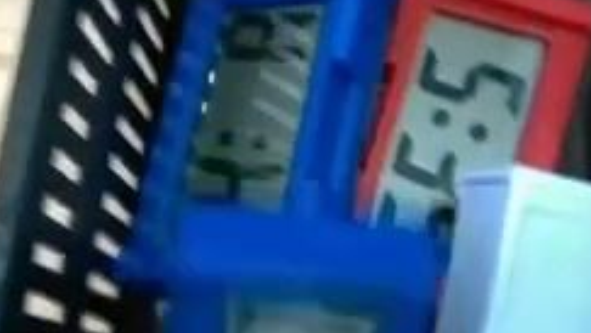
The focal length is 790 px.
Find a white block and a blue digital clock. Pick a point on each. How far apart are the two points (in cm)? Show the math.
White block: pixel (567, 246), depth ≈ 12.9 cm
Blue digital clock: pixel (276, 74), depth ≈ 14.2 cm
Difference across the image ≈ 5.6 cm
Depth difference = 14.2 - 12.9 = 1.3 cm
Total distance = √(difference across the image² + depth difference²) = √(5.6² + 1.3²) = 5.7 cm
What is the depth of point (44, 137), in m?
0.111
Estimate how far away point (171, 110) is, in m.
0.144
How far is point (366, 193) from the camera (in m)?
0.147
